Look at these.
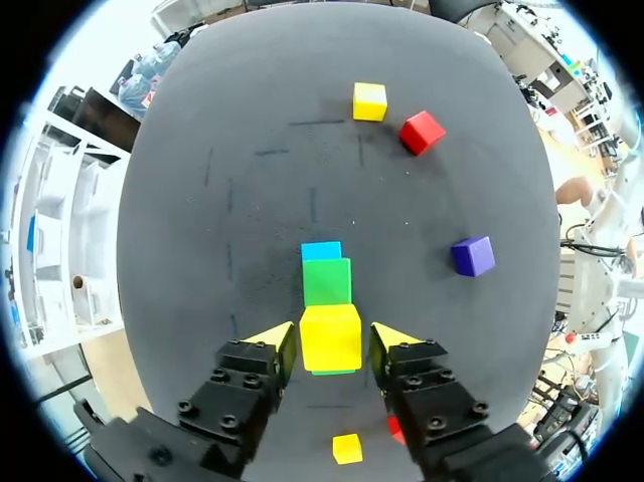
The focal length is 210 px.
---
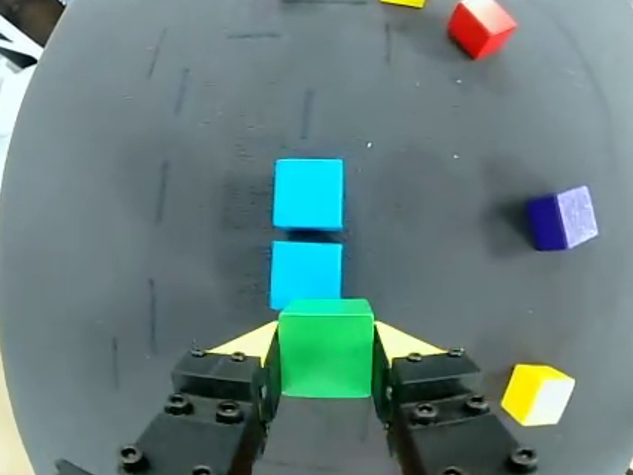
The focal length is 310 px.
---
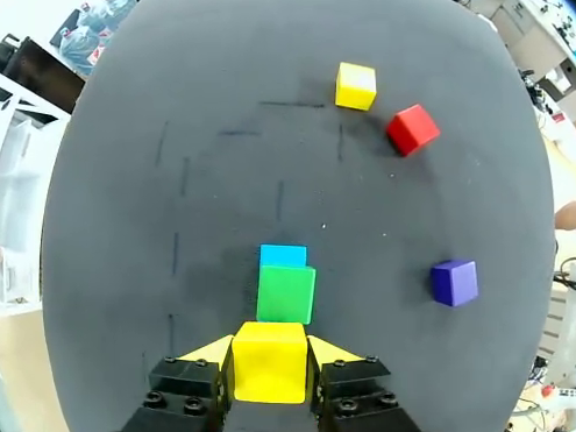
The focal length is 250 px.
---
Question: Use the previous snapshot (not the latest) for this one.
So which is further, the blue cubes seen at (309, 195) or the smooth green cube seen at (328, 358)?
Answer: blue cubes

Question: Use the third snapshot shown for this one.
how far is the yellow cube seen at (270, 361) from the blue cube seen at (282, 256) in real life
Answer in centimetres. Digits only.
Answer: 7.6

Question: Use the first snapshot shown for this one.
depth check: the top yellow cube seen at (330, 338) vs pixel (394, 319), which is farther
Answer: pixel (394, 319)

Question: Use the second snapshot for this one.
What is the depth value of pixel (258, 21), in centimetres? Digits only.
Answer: 17.3

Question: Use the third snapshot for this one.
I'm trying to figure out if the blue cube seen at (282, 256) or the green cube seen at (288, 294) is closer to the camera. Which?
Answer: green cube

